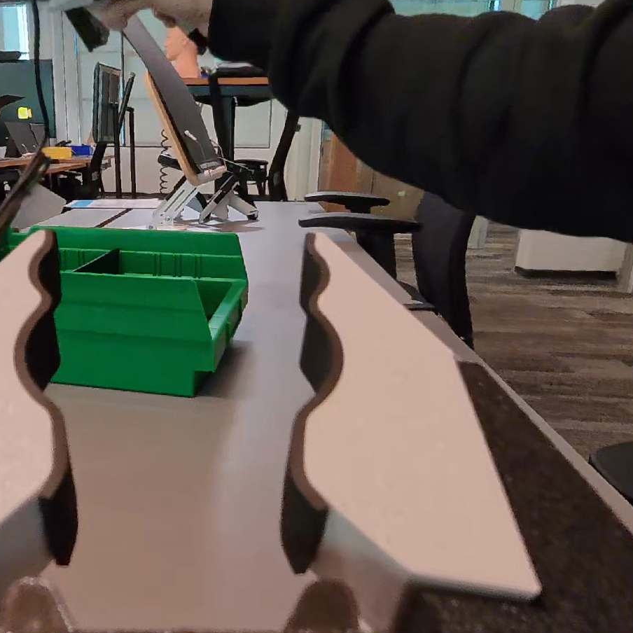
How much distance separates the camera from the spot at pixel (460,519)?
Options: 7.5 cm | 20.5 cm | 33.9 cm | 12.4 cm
7.5 cm

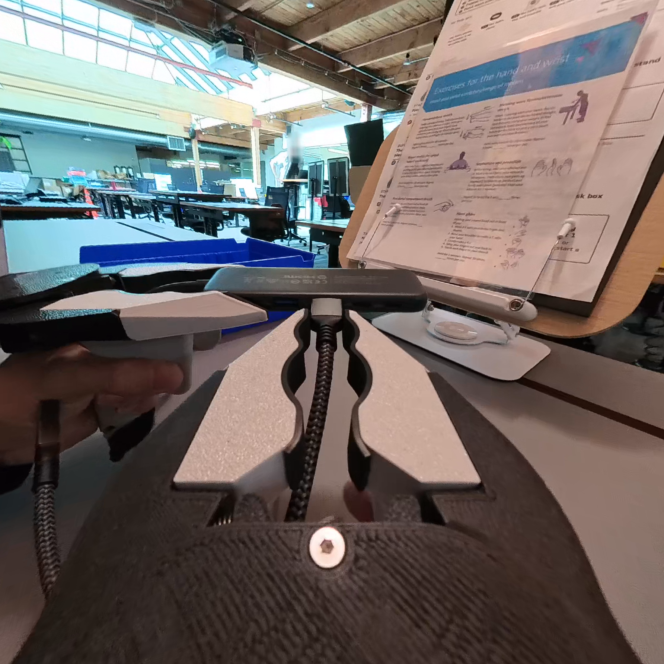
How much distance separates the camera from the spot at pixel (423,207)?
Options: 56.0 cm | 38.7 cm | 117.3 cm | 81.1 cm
38.7 cm

